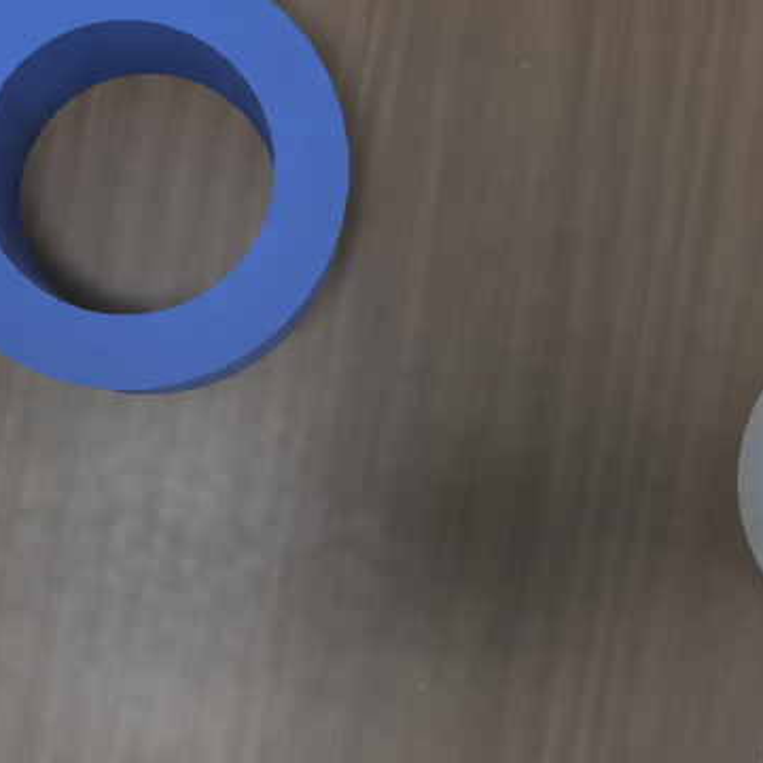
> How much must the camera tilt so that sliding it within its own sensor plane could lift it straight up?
approx. 86 degrees
